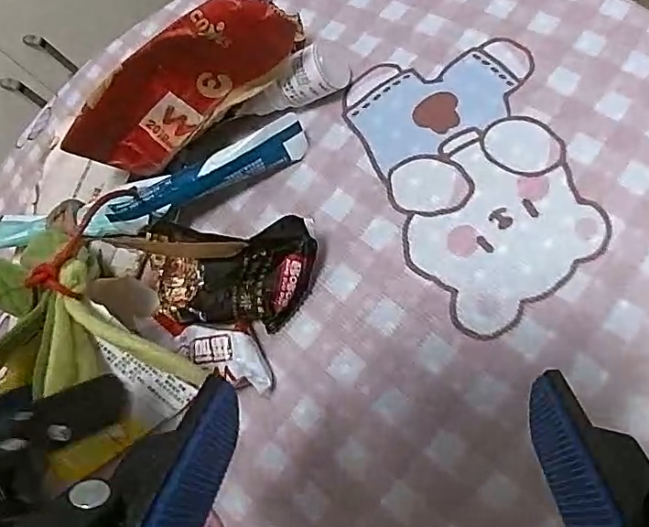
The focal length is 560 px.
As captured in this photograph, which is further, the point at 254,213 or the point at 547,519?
the point at 254,213

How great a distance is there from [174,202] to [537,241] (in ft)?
0.501

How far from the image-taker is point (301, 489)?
19.8cm

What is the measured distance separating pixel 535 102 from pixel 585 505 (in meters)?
0.170

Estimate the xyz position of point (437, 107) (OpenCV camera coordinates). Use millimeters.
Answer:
(46, -65, 227)

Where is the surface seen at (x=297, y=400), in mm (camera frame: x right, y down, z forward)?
(-11, 52, 211)

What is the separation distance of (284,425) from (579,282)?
0.121m

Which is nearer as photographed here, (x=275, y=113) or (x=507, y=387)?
(x=507, y=387)

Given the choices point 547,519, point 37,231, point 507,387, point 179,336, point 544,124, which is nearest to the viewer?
point 547,519

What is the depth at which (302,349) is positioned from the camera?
217 millimetres

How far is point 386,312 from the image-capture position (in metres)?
0.208

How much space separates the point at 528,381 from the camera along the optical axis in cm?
17.6

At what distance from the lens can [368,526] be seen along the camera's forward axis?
18.3 cm

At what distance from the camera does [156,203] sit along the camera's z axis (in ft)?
0.795

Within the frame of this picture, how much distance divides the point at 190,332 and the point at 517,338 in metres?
0.128

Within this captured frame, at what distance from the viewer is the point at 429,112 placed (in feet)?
0.748

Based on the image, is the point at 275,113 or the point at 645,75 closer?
the point at 645,75

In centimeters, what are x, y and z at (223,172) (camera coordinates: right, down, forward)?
(-4.4, -3.9, 23.8)

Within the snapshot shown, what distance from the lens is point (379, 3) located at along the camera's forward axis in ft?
0.864

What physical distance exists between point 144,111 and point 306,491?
0.174 metres

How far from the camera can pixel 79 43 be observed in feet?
2.325

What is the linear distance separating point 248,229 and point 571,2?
0.582ft

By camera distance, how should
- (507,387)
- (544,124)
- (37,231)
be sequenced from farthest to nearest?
(37,231), (544,124), (507,387)
